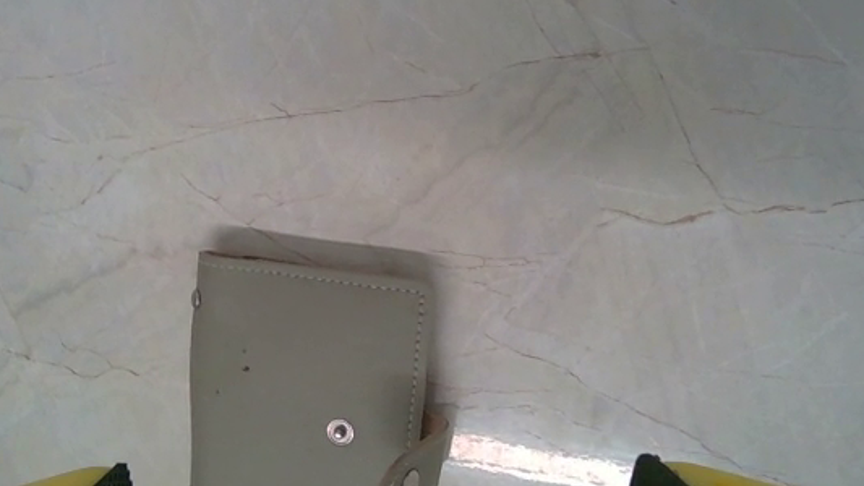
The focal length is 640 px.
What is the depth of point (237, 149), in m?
0.217
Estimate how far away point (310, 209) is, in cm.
21.3
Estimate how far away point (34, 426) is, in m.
0.259
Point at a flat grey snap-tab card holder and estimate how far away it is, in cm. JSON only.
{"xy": [307, 409], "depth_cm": 20.9}
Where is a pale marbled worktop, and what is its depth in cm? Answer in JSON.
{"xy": [639, 62], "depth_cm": 17.9}
